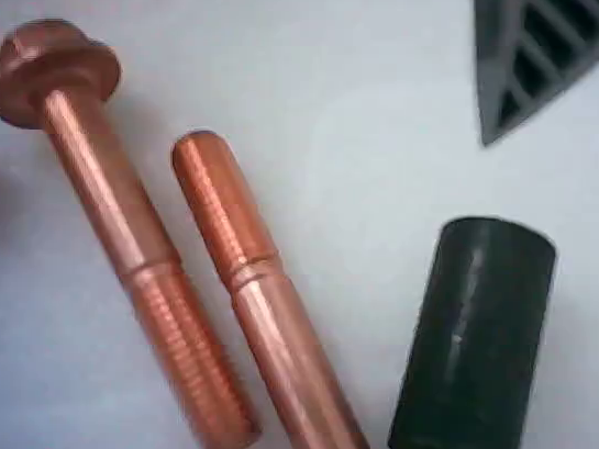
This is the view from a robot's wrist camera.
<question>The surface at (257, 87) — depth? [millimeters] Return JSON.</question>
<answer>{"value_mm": 152}</answer>
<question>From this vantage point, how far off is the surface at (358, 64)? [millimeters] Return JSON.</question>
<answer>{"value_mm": 151}</answer>
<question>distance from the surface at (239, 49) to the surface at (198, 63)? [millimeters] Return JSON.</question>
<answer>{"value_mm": 13}</answer>
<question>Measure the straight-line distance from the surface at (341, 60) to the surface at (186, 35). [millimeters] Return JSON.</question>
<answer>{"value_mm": 47}</answer>
